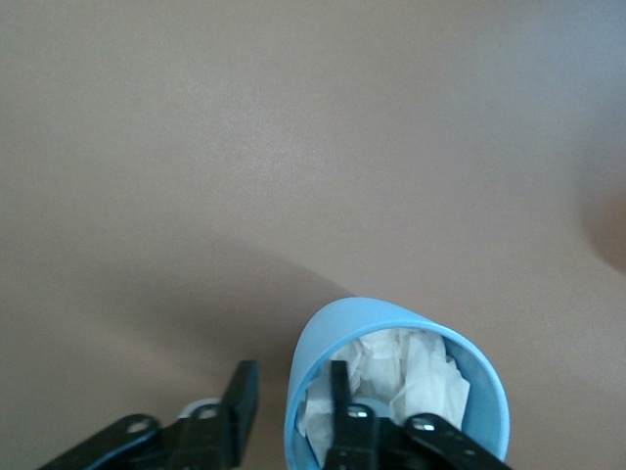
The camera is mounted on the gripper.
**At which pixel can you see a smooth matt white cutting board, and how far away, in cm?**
No smooth matt white cutting board in view, so I can't say.

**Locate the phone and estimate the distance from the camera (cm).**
I can't find the phone in this picture.

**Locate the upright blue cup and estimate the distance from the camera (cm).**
[396, 382], 16.0 centimetres

